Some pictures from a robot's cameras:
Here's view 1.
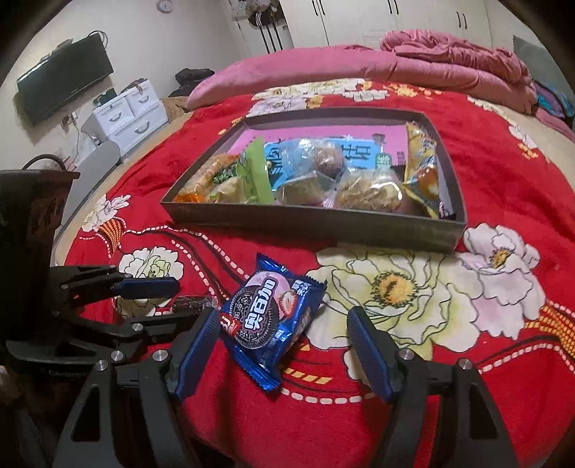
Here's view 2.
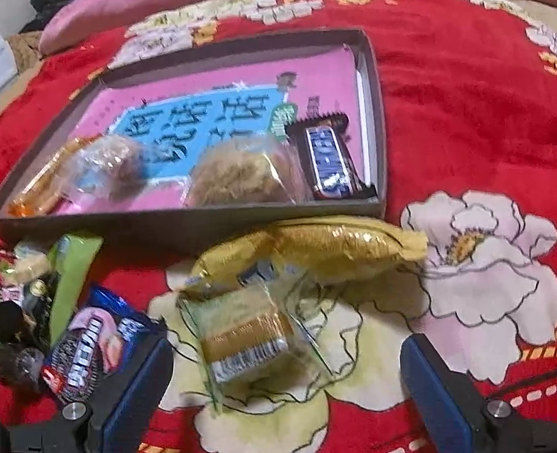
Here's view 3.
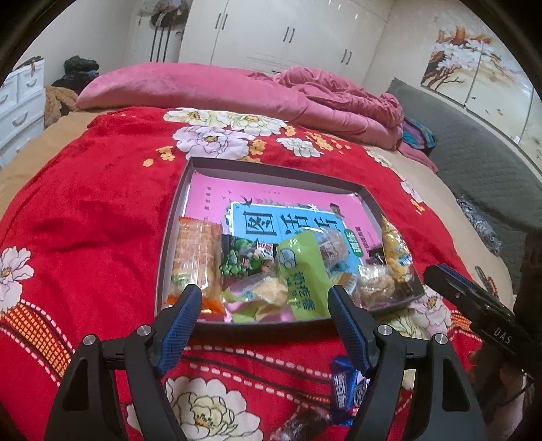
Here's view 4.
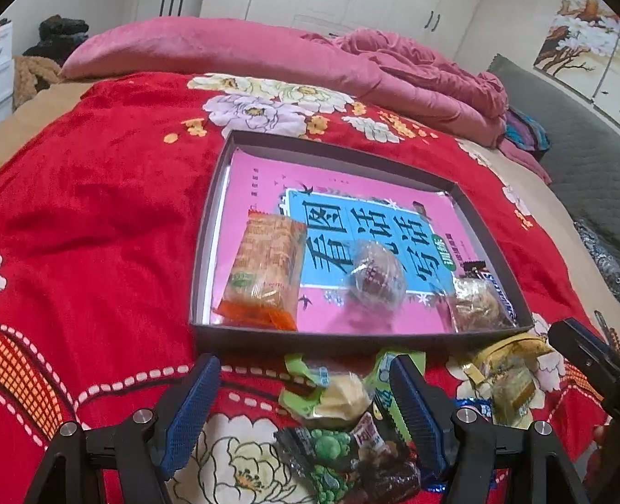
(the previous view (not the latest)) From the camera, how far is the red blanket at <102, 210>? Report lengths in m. 0.192 m from the camera.
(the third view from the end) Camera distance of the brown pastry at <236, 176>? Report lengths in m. About 0.171 m.
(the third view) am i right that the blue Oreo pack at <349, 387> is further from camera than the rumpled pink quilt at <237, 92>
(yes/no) no
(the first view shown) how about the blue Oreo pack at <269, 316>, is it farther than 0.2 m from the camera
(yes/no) no
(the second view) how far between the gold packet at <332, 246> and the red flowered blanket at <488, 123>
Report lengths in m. My estimate is 0.174 m.
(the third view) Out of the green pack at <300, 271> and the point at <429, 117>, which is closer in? That would be the green pack at <300, 271>.
